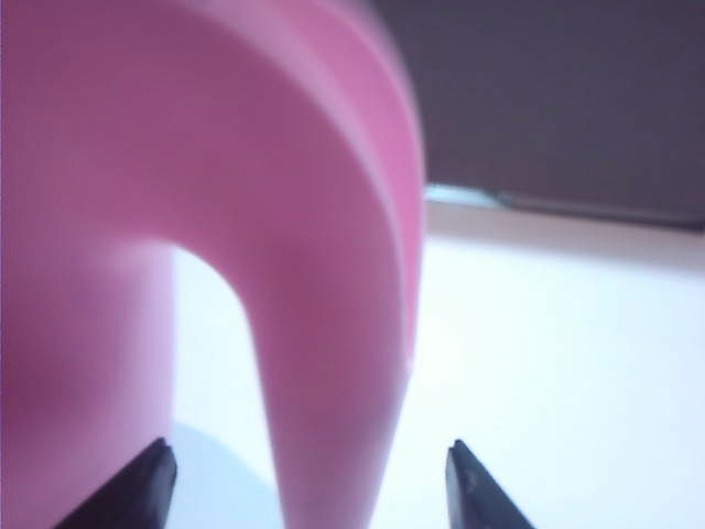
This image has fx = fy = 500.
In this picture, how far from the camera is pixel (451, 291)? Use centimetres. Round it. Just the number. 42
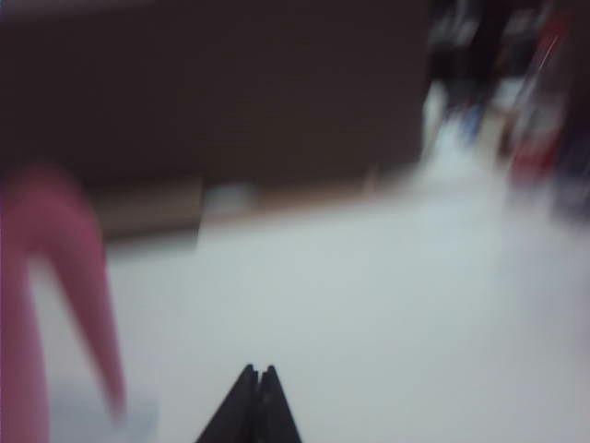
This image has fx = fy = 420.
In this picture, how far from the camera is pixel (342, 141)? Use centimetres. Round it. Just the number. 78
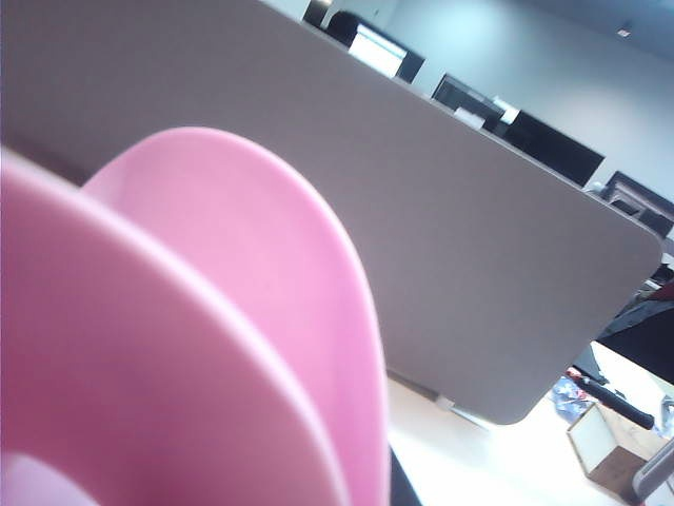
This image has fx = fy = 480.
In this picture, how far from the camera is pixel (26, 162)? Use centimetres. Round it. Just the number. 61
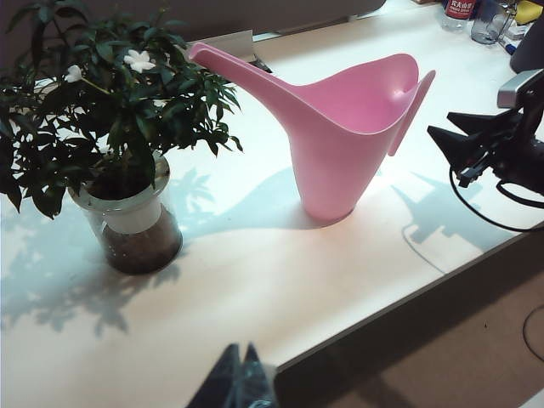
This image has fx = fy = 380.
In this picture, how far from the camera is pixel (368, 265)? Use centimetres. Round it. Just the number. 54
